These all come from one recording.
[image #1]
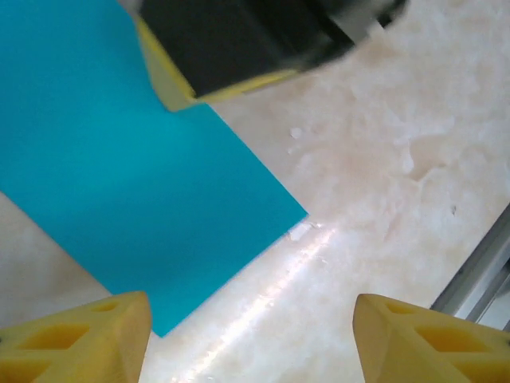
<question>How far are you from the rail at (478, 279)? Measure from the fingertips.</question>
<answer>8.0 inches</answer>
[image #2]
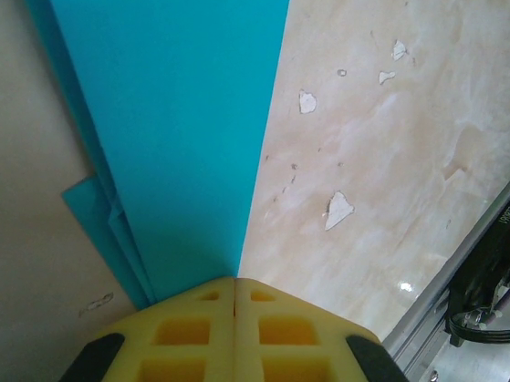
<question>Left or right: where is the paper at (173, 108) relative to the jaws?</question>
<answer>Left</answer>
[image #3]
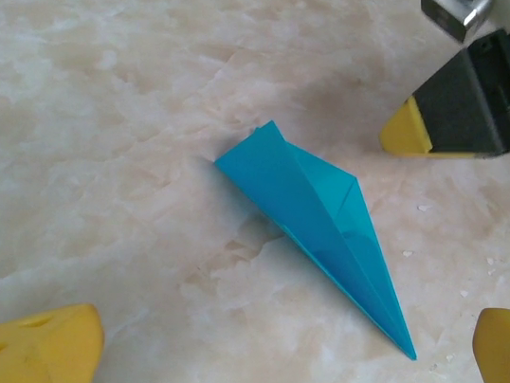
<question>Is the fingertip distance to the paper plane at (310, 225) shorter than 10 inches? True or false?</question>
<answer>True</answer>
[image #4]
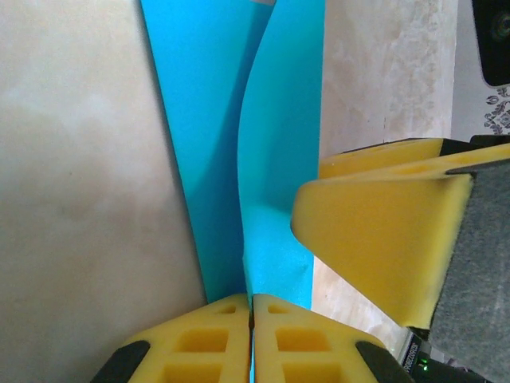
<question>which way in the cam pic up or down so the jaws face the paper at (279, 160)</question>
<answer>Up</answer>
